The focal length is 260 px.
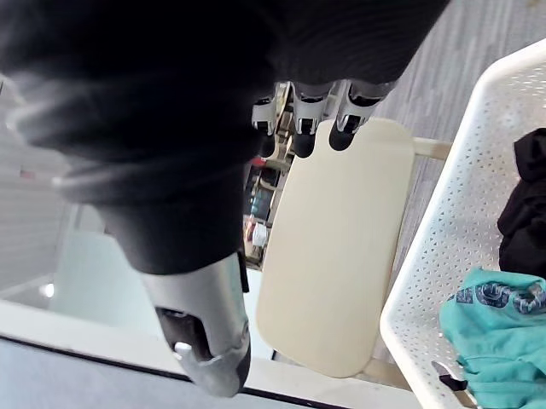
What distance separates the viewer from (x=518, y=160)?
274 mm

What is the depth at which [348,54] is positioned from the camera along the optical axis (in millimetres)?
66

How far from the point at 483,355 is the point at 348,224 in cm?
22.4

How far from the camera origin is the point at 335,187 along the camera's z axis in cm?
43.1

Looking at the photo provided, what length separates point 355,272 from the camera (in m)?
0.402

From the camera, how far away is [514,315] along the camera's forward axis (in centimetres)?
27.5

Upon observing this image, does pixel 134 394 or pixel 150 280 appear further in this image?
pixel 134 394

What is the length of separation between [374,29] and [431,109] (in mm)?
1518

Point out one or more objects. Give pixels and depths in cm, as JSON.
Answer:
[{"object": "black garment", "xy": [525, 205], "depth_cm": 27.8}]

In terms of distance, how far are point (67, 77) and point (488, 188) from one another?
16.49 inches

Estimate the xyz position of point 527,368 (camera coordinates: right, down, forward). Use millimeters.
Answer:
(252, 149, 239)

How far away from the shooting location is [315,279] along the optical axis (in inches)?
16.53

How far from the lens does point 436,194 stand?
0.340 meters

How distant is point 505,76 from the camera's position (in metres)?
0.249

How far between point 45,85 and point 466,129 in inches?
15.85

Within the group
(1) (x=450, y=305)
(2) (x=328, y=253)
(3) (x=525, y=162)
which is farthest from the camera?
(2) (x=328, y=253)

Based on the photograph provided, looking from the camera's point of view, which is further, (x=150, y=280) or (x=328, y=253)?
(x=328, y=253)

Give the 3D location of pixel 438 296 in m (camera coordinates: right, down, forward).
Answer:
(0.236, 0.112, 0.352)
